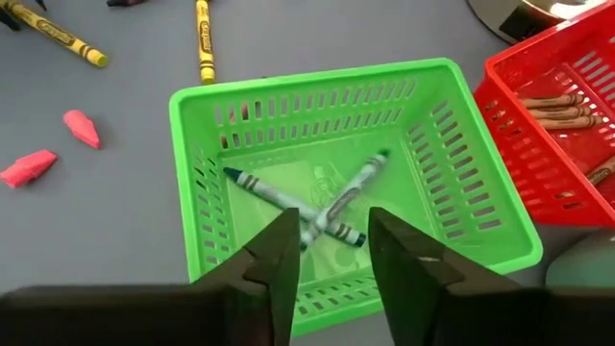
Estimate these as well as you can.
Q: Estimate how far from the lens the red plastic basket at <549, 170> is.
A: 6.7 inches, roughly.
